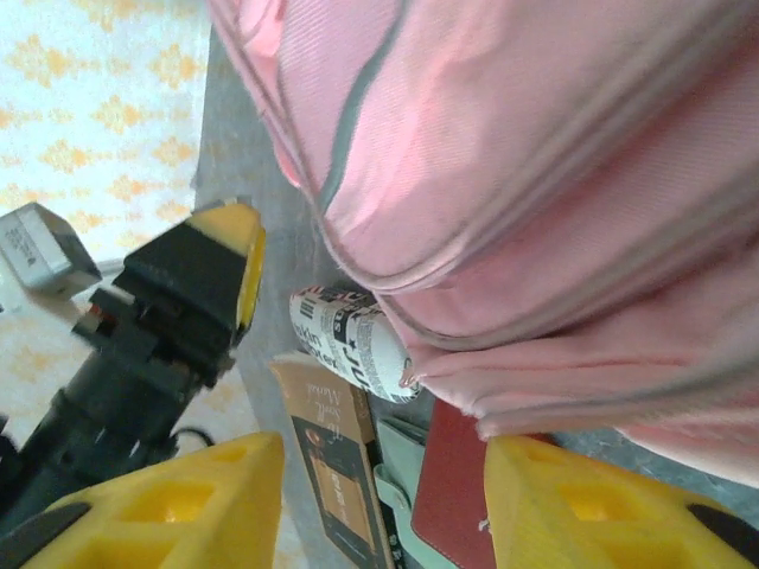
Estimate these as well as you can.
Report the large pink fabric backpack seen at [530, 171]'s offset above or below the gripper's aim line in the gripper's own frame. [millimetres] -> Up 49 millimetres.
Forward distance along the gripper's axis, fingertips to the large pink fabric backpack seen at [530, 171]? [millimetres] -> Approx. 37 millimetres.
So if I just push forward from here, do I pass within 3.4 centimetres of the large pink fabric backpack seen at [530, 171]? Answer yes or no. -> no
